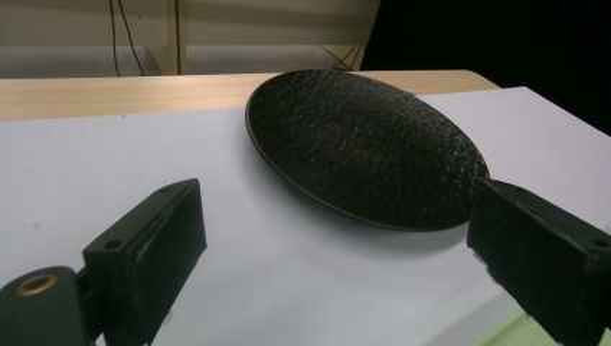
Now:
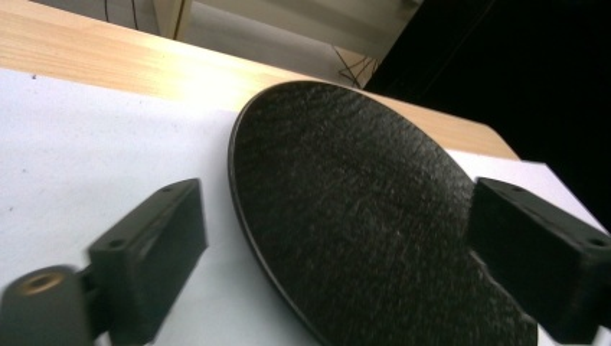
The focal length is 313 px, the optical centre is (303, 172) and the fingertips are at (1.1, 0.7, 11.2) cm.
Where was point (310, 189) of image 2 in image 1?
[306, 139]
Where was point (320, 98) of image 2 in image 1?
[301, 82]
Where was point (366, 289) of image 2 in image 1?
[356, 186]
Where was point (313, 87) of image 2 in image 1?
[294, 75]
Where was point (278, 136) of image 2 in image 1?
[277, 112]
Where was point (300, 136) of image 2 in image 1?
[292, 109]
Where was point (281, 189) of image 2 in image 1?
[286, 141]
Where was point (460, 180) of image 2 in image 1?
[428, 112]
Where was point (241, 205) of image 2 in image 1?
[261, 150]
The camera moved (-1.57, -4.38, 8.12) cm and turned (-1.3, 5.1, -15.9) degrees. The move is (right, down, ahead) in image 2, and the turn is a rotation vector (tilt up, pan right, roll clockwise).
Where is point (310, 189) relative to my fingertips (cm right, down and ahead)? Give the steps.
Same point in image 1: (306, 139)
Lens distortion: small
Without the rotation = (306, 139) rotated by (1.3, -5.1, 15.9) degrees = (288, 130)
Disparity in y = 130 - 189 = -59 px
Pixels from centre = 130 - 172 = -42 px
Depth = (focal length × move down - pixels from centre × move ahead) / disparity = (313 × (-4.38) - (-42) × 8.12) / (-59) = (-1370.94 - (-341.04)) / (-59) = -1029.9 / (-59) = 17.5 cm
Right of the camera = (x - centre x) × depth / focal length = (310 - 303) × 17.5 / 313 = 0.4 cm
Down from the camera = (y - centre y) × depth / focal length = (189 - 172) × 17.5 / 313 = 1.0 cm
From the fingertips = (right, down, depth) - fingertips = (0.4, 1.0, 17.5) - (1.1, 0.7, 11.2) = (-0.7, 0.3, 6.3) cm
Between the fingers? no
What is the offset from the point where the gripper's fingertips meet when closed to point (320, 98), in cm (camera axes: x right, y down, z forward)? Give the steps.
Same point in image 1: (301, 82)
Lens distortion: small
Without the rotation = (301, 82) rotated by (1.3, -5.1, 15.9) degrees = (299, 73)
Disparity in y = 73 - 98 = -25 px
Pixels from centre = 73 - 172 = -99 px
Depth = (focal length × move down - pixels from centre × move ahead) / disparity = (313 × (-4.38) - (-99) × 8.12) / (-25) = (-1370.94 - (-803.88)) / (-25) = -567.06 / (-25) = 22.7 cm
Right of the camera = (x - centre x) × depth / focal length = (320 - 303) × 22.7 / 313 = 1.2 cm
Down from the camera = (y - centre y) × depth / focal length = (98 - 172) × 22.7 / 313 = -5.4 cm
From the fingertips = (right, down, depth) - fingertips = (1.2, -5.4, 22.7) - (1.1, 0.7, 11.2) = (0.1, -6.1, 11.5) cm
Between the fingers? no
